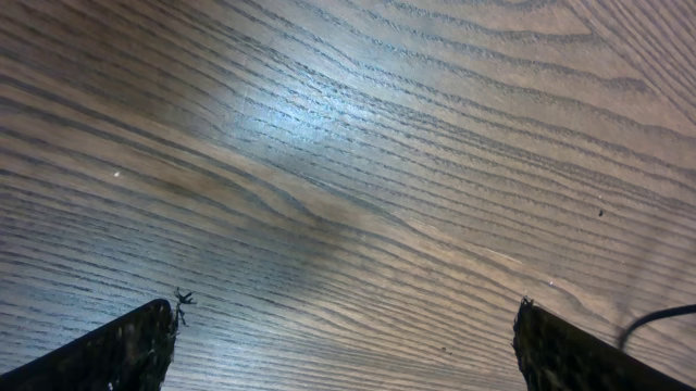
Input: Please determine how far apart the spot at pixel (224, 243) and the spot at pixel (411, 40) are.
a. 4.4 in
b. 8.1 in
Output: a
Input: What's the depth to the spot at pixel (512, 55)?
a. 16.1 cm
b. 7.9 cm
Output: a
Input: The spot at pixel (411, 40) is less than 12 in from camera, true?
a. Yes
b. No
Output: a
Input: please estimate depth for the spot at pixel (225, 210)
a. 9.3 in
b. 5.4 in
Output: b
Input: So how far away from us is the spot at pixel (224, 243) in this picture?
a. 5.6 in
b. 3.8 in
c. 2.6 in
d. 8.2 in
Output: a
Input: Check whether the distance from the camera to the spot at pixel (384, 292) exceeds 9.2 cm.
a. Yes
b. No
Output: a
